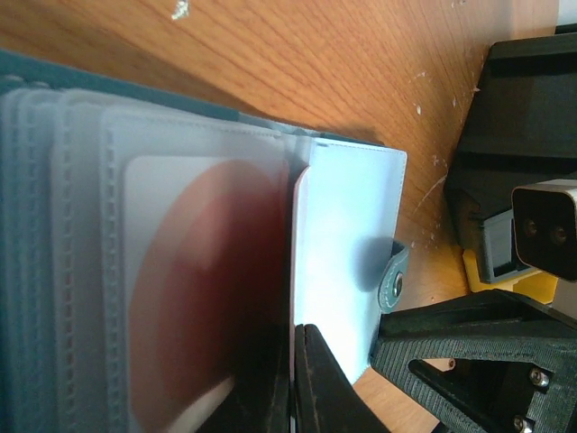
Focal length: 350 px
Please give distance of the spot at (491, 396) from the spot at (489, 341). Give it in inches.
1.8 in
How far off is the spot at (359, 187) from whoever took this picture? Give it in inches.
4.7 in
How much distance separates the camera from the spot at (491, 396)? Give it in inches.
6.5 in
camera to the spot at (407, 174) distance pls
Give it in inches.
7.5 in
depth of the spot at (304, 312)
Give it in inches.
4.4 in
